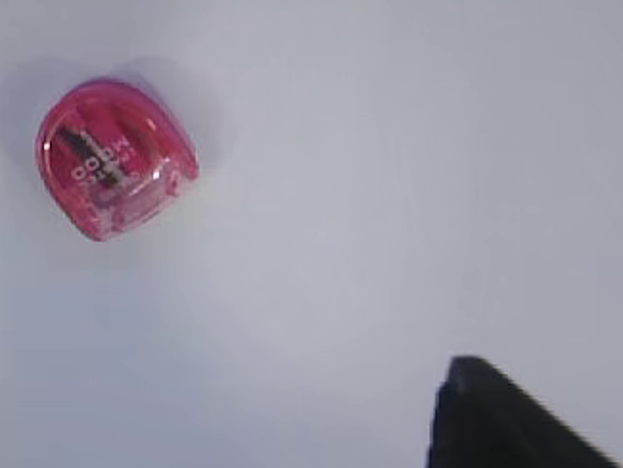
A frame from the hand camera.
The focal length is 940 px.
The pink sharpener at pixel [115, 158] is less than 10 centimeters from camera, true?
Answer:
no
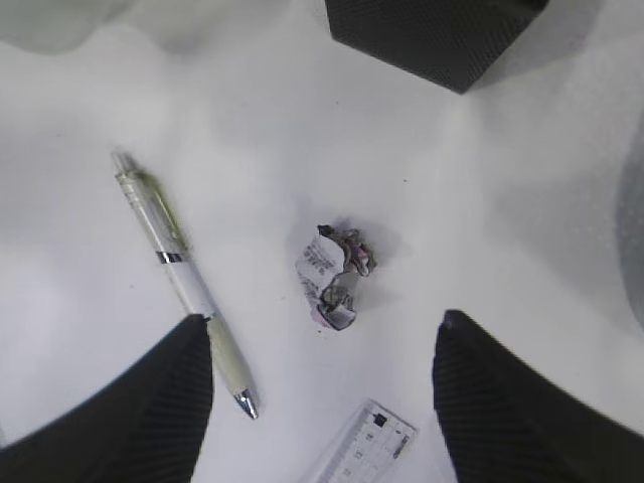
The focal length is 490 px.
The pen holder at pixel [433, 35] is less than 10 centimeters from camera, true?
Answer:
no
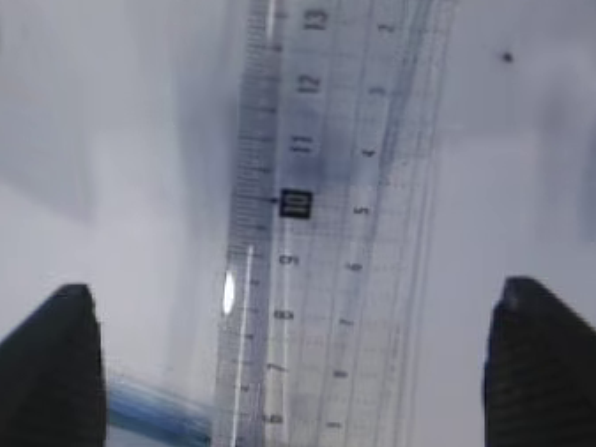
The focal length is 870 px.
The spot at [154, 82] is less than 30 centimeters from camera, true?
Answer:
yes
